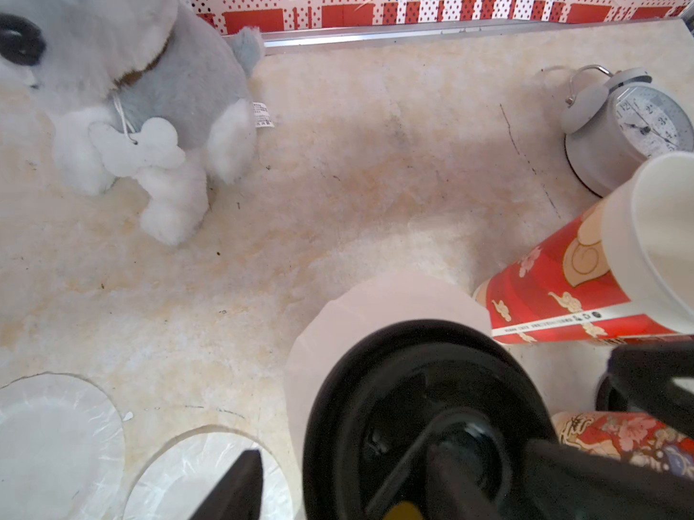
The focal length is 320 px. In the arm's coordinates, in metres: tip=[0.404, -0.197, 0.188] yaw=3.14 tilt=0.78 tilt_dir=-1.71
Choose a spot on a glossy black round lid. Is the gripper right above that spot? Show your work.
Glossy black round lid: at (354, 397)
Going straight down, the gripper lands at: (341, 466)
Error right in the image ≈ 0.004 m
Error up in the image ≈ 0.018 m
Image right, in the arm's axes = (cos(yaw), sin(yaw)) = (cos(3.14), sin(3.14)) = (-1.000, 0.002)
Image up, in the arm's axes = (-sin(yaw), cos(yaw)) = (-0.002, -1.000)
Move = error right · image right + error up · image up = 0.004 · (-1.000, 0.002) + 0.018 · (-0.002, -1.000) = (-0.004, -0.018) m
New position = tip + move = (0.404, -0.197) + (-0.004, -0.018) = (0.400, -0.215) m
Length of the move = √((-0.004)² + (-0.018)²) = 0.018 m
Lined up (within 0.02 m)? 0.018 < 0.02, so yes
